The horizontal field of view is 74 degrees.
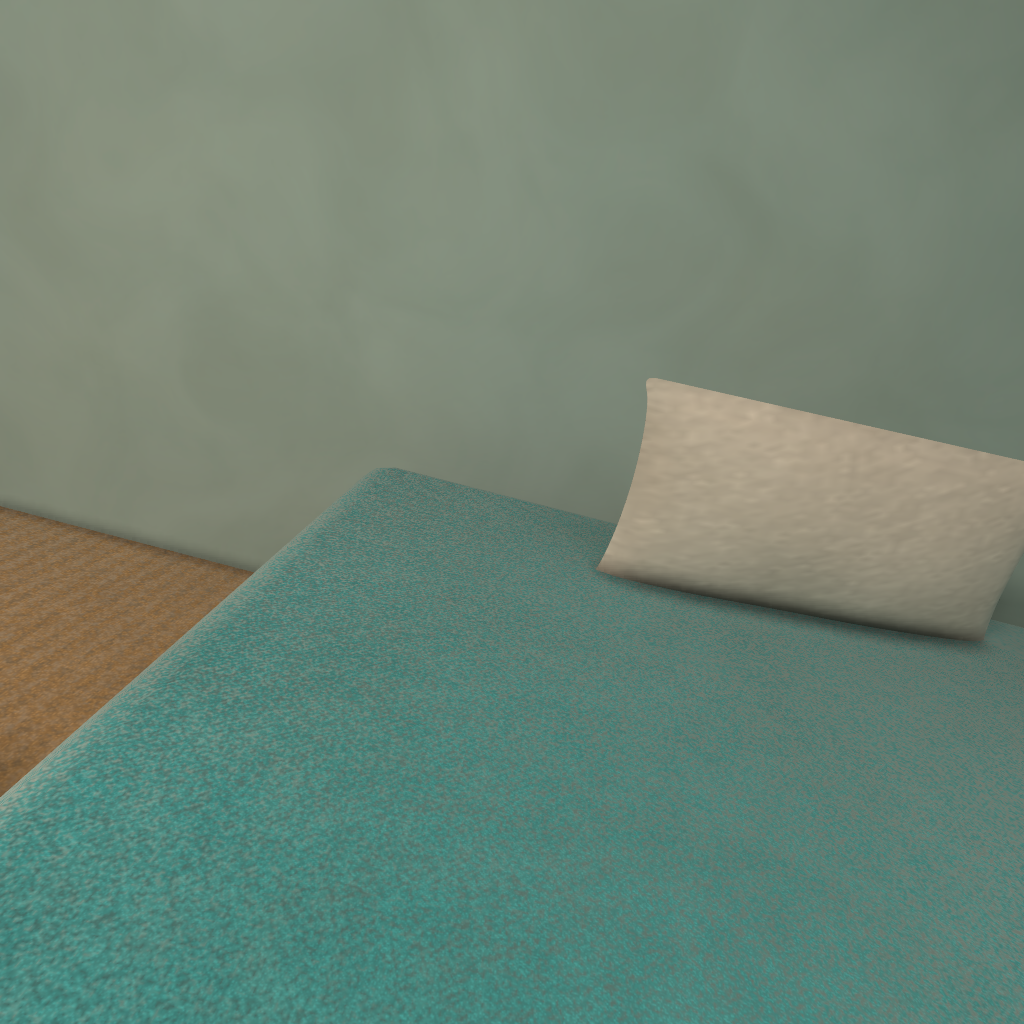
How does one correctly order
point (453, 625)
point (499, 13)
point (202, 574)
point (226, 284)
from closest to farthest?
point (453, 625)
point (499, 13)
point (226, 284)
point (202, 574)

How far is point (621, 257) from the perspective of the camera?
54.04 inches

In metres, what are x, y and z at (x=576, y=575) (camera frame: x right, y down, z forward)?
(0.098, 0.097, 1.027)

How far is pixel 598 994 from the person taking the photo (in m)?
0.436

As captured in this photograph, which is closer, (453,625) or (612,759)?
(612,759)

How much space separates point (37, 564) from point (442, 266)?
3.731 ft

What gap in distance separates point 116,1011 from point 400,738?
0.279 meters

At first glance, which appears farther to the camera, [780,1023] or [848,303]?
[848,303]

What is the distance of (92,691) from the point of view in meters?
1.211

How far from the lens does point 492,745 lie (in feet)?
2.074

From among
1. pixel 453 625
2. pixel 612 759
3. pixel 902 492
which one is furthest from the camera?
pixel 902 492

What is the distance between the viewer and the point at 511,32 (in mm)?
1264

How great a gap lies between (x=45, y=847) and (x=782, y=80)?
1.525m

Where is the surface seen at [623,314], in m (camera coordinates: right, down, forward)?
(0.233, -0.414, 1.409)

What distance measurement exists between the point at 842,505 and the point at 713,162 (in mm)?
745

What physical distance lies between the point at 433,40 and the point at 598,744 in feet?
4.290

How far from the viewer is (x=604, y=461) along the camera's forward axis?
1518 mm

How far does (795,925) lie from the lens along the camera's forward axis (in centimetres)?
52.1

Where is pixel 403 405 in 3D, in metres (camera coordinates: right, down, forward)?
(-0.246, -0.242, 1.527)

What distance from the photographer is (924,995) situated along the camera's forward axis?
49.0cm

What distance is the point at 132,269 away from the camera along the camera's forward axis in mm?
1492

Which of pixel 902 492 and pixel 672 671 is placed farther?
pixel 902 492

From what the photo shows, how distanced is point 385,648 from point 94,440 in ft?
4.274
